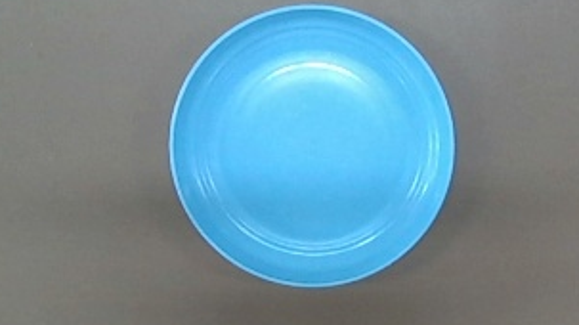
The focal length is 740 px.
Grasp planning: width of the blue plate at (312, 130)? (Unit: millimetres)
196 mm
